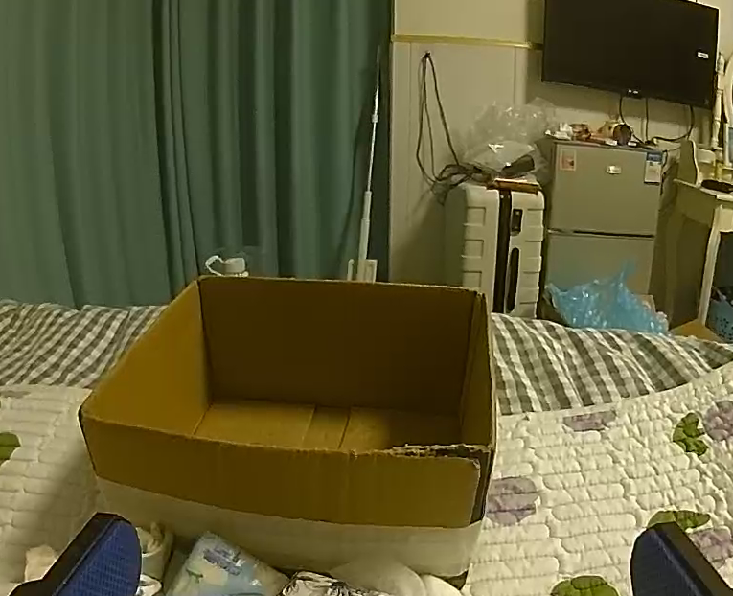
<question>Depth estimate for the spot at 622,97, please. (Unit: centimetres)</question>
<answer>204.7 cm from the camera.</answer>
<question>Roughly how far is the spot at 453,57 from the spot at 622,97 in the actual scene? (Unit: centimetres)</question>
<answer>roughly 66.8 cm</answer>
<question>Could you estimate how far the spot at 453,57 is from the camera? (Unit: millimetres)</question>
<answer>It's roughly 2078 mm from the lens.</answer>
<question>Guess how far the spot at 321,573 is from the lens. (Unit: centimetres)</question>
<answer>29.4 cm or so.</answer>
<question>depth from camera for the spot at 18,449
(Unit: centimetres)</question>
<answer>It's roughly 40.0 cm from the lens.</answer>
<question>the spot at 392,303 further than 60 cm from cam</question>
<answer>no</answer>
